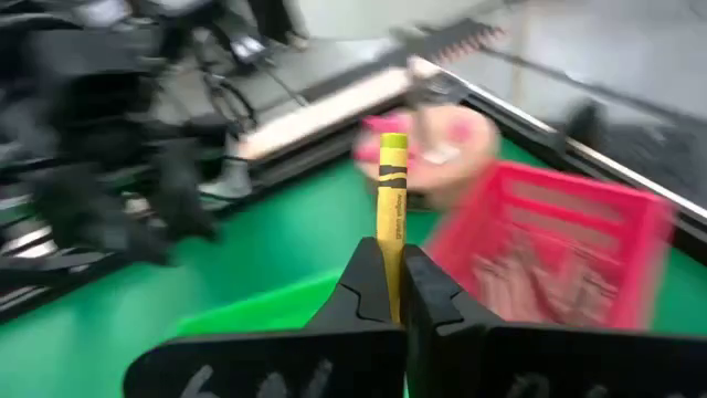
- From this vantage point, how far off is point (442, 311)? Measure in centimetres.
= 6.6
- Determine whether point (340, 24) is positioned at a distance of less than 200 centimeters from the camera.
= no
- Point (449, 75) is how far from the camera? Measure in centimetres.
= 45.2
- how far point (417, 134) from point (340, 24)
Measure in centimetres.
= 294.2
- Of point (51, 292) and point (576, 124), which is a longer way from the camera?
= point (51, 292)
